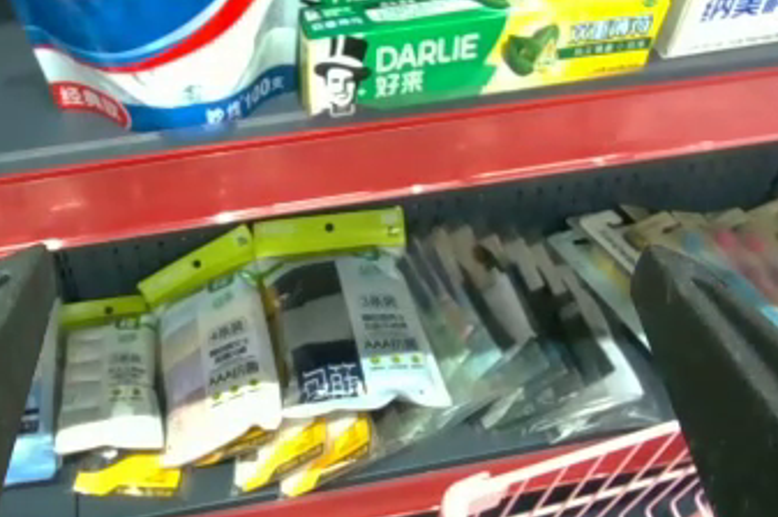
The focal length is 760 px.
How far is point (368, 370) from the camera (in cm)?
62.5
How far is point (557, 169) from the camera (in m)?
0.38
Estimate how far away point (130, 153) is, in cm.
35.4
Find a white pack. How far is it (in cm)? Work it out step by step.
Pixel: (107, 400)
Edge pixels: (64, 377), (154, 372)
Size in pixels = √((154 − 64)² + (377 − 372)²) = 90 px
Actual size ≈ 8.2 cm
Depth = focal length × actual size / size in pixels = 760 × 8.2 / 90 = 69.2 cm
